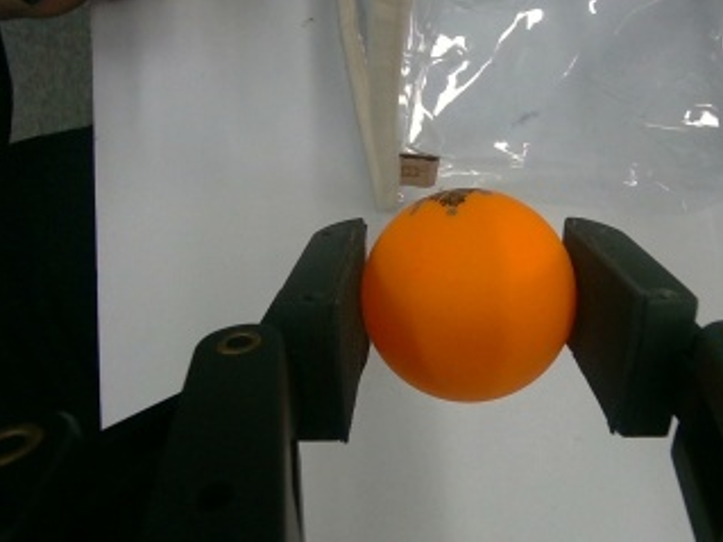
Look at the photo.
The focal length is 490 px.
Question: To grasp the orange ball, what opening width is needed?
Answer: Roughly 4.1 centimetres

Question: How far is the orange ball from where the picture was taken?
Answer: Roughly 8.7 centimetres

